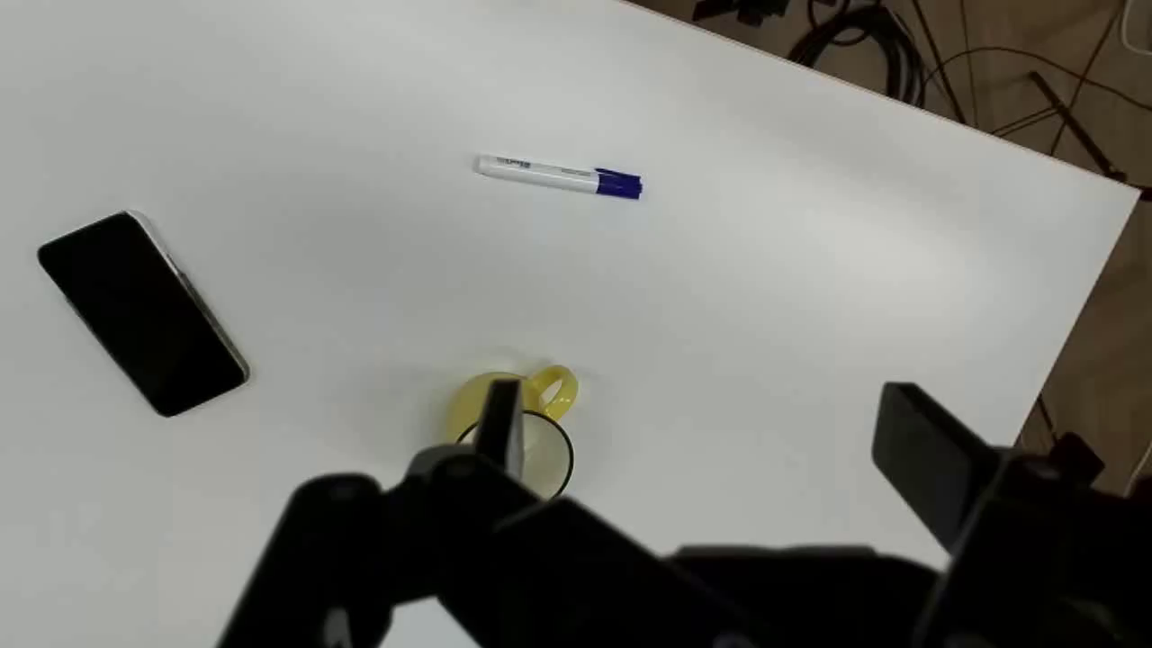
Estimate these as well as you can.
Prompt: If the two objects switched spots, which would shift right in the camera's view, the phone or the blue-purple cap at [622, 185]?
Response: the phone

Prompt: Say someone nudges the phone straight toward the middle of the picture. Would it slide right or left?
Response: right

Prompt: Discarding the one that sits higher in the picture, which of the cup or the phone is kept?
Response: the cup

